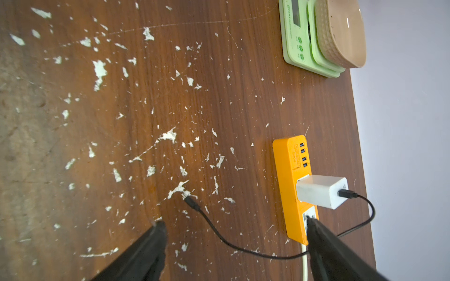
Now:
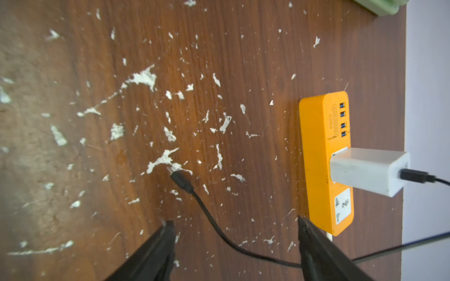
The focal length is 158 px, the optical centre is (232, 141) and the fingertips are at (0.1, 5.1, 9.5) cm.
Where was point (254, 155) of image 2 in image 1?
[241, 183]
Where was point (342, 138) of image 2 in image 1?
[304, 168]
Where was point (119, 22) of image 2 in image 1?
[156, 104]
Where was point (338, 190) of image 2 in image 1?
[304, 207]
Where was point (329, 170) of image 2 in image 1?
[296, 192]
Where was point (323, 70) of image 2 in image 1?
[289, 118]
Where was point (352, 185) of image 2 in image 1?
[312, 202]
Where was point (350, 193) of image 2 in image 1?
[315, 210]
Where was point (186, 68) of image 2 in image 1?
[195, 126]
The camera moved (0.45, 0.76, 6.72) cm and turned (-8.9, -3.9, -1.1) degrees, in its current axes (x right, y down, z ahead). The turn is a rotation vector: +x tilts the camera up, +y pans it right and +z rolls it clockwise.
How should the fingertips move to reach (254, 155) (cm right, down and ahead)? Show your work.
Match in image 1: (241, 183)
Lens distortion: small
Without the rotation = (241, 183) rotated by (8.9, 3.9, 1.1) degrees = (251, 158)
Shift in x = 251 − 254 = -3 px, too small to triangulate
Estimated depth ≈ 16.6 cm
Right of the camera = (x − centre x) × depth ÷ focal length = (254 − 232) × 16.6 ÷ 158 = 2.3 cm
Down from the camera = (y − centre y) × depth ÷ focal length = (155 − 141) × 16.6 ÷ 158 = 1.5 cm
From the fingertips = (right, down, depth) − fingertips = (2.3, 1.5, 16.6) − (0.1, 5.1, 9.5) = (2.2, -3.6, 7.1) cm
If I closed now, would that point be between the fingertips? no
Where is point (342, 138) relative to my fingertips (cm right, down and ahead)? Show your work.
Match in image 1: (304, 168)
Lens distortion: small
Without the rotation = (304, 168) rotated by (8.9, 3.9, 1.1) degrees = (316, 145)
Shift in x = 316 − 342 = -26 px
Pixels from centre = 316 − 232 = 84 px
Depth = (focal length × move right − pixels from centre × move ahead) ÷ shift = (158 × 0.45 − 84 × 6.72) ÷ (-26) = (71.1 − 564.48) ÷ (-26) = -493.38 ÷ (-26) = 19.0 cm
Right of the camera = (x − centre x) × depth ÷ focal length = (342 − 232) × 19.0 ÷ 158 = 13.2 cm
Down from the camera = (y − centre y) × depth ÷ focal length = (138 − 141) × 19.0 ÷ 158 = -0.4 cm
From the fingertips = (right, down, depth) − fingertips = (13.2, -0.4, 19.0) − (0.1, 5.1, 9.5) = (13.1, -5.5, 9.5) cm
If I closed now, would that point be between the fingertips? no
